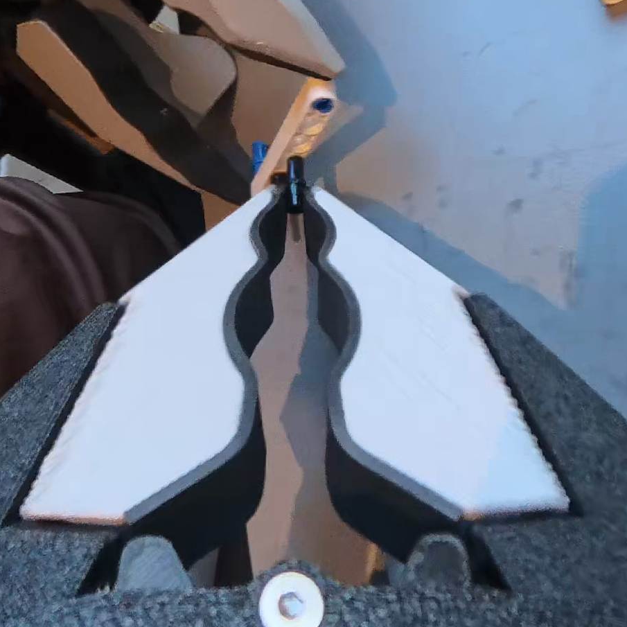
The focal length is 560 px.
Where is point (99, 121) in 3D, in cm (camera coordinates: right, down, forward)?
(-7.1, -6.5, 17.4)

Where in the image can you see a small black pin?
[294, 186]

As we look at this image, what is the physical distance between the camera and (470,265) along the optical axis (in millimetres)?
136

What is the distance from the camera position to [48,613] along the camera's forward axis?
0.054m

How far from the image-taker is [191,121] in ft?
0.597

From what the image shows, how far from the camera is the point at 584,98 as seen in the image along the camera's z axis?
124 millimetres

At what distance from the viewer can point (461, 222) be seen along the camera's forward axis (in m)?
0.139

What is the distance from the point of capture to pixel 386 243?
0.111 m

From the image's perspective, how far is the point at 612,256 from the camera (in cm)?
11.7

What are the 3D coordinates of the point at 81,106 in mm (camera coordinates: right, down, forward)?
(-77, -70, 175)

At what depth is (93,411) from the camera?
3.02 inches
